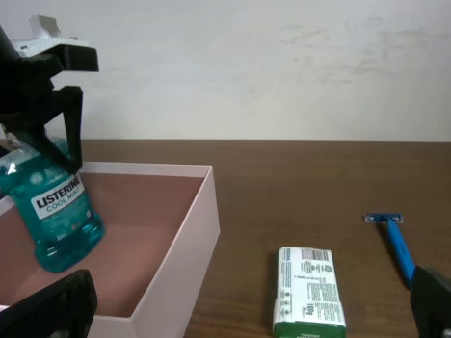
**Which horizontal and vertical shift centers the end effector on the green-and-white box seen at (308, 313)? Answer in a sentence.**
You'd go 50 mm right and 134 mm down.

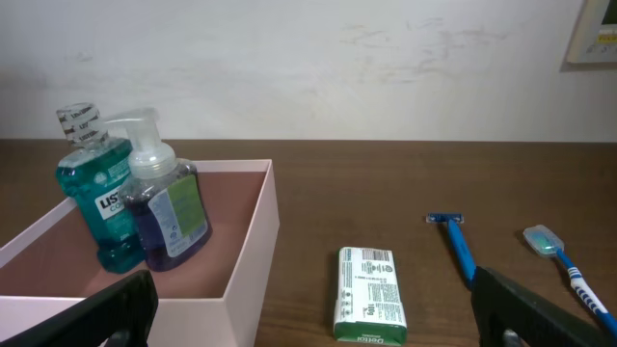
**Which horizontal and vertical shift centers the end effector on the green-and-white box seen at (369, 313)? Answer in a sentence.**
You'd go 50 mm right and 134 mm down.

